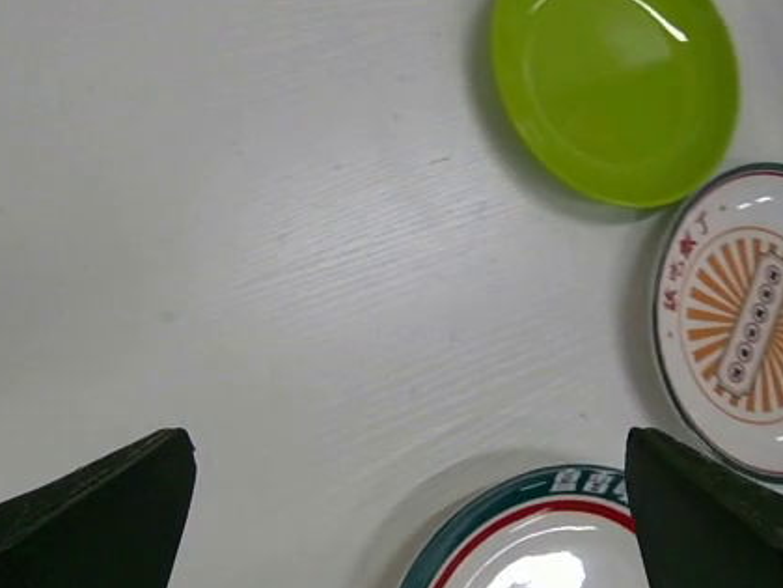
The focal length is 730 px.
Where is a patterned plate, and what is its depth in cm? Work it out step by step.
Location: (776, 299)
Edges: (778, 167), (778, 480)
Span in the image = 480 - 167 = 313 px
True span ≈ 17.8 cm
Depth = focal length × true span / span in the image = 730 × 17.8 / 313 = 41.5 cm
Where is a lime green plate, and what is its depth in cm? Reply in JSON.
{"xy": [616, 64], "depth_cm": 39.3}
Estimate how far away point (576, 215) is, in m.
0.383
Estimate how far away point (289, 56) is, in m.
0.338
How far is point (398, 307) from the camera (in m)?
0.348
